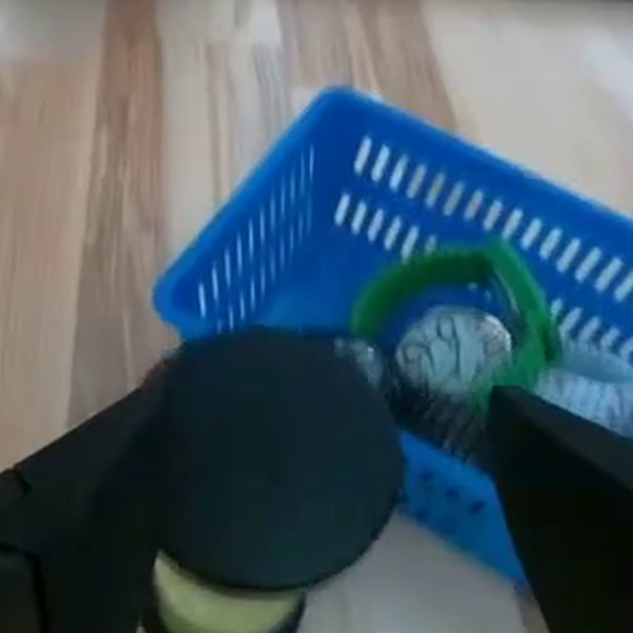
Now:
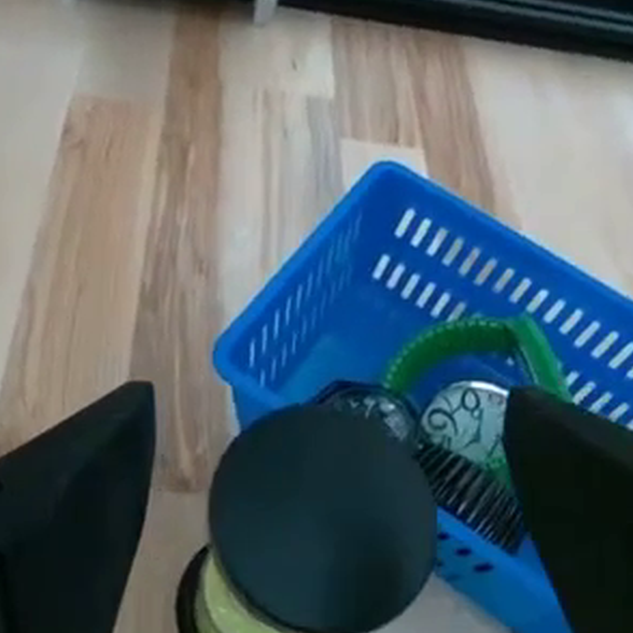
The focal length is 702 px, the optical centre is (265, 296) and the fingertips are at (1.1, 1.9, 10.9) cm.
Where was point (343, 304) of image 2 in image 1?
[306, 250]
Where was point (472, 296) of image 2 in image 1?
[442, 226]
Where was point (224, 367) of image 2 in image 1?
[169, 311]
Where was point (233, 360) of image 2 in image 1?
[179, 304]
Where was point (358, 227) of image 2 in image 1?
[312, 161]
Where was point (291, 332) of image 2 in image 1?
[248, 278]
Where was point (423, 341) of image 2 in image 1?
[391, 277]
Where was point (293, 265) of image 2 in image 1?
[240, 202]
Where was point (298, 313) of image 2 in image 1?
[252, 256]
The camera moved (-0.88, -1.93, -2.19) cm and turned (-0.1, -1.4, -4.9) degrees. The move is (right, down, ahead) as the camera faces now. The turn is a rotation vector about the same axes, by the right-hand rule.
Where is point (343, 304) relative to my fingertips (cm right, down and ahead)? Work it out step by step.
Match in image 1: (306, 250)
Lens distortion: small
Without the rotation = (306, 250) rotated by (0.1, 1.4, 4.9) degrees = (327, 253)
Disparity in y = 253 - 304 = -51 px
Pixels from centre = 253 - 296 = -43 px
Depth = (focal length * move down - pixels from centre * move ahead) / disparity = (702 * (-1.93) - (-43) * (-2.19)) / (-51) = (-1354.86 - 94.17) / (-51) = -1449.03 / (-51) = 28.4 cm
Right of the camera = (x - centre x) * depth / focal length = (343 - 265) * 28.4 / 702 = 3.2 cm
Down from the camera = (y - centre y) * depth / focal length = (304 - 296) * 28.4 / 702 = 0.3 cm
Offset = (right, down, depth) - fingertips = (3.2, 0.3, 28.4) - (1.1, 1.9, 10.9) = (2.1, -1.6, 17.5) cm
Between the fingers? no
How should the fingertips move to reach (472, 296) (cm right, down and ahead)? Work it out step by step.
Match in image 1: (442, 226)
Lens distortion: small
Without the rotation = (442, 226) rotated by (0.1, 1.4, 4.9) degrees = (466, 241)
Disparity in y = 241 - 296 = -55 px
Pixels from centre = 241 - 296 = -55 px
Depth = (focal length * move down - pixels from centre * move ahead) / disparity = (702 * (-1.93) - (-55) * (-2.19)) / (-55) = (-1354.86 - 120.45) / (-55) = -1475.31 / (-55) = 26.8 cm
Right of the camera = (x - centre x) * depth / focal length = (472 - 265) * 26.8 / 702 = 7.9 cm
Down from the camera = (y - centre y) * depth / focal length = (296 - 296) * 26.8 / 702 = 0.0 cm
Offset = (right, down, depth) - fingertips = (7.9, 0.0, 26.8) - (1.1, 1.9, 10.9) = (6.8, -1.9, 15.9) cm
Between the fingers? no
